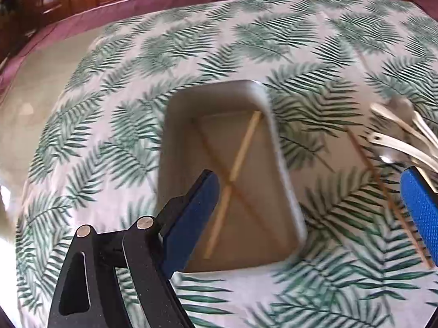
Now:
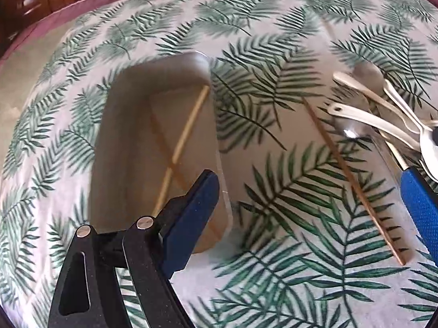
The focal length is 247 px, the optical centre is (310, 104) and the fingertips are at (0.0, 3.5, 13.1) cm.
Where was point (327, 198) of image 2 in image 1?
[370, 214]
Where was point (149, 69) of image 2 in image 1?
[202, 92]
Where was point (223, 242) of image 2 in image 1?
[295, 253]
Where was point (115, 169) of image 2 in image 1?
[172, 187]
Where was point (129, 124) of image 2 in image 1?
[180, 143]
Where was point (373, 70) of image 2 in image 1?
[405, 102]
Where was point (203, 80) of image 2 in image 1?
[255, 106]
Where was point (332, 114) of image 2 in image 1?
[371, 142]
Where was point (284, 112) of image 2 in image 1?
[330, 139]
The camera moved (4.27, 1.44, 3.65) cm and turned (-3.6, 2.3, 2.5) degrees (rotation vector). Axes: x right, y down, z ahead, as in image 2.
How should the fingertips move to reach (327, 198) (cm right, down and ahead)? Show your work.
Same point in image 1: (370, 214)
Lens distortion: too large to triangulate
Estimated depth ≈ 20.9 cm
Right of the camera ≈ 1.6 cm
Down from the camera ≈ 8.5 cm
Offset = (right, down, depth) − fingertips = (1.6, 8.5, 20.9) − (0.0, 3.5, 13.1) = (1.6, 5.0, 7.8) cm
Between the fingers? no
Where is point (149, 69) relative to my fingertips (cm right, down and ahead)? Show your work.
Same point in image 1: (202, 92)
Lens distortion: too large to triangulate
Estimated depth ≈ 23.7 cm
Right of the camera ≈ -18.5 cm
Down from the camera ≈ -4.0 cm
Offset = (right, down, depth) − fingertips = (-18.5, -4.0, 23.7) − (0.0, 3.5, 13.1) = (-18.5, -7.5, 10.6) cm
Between the fingers? no
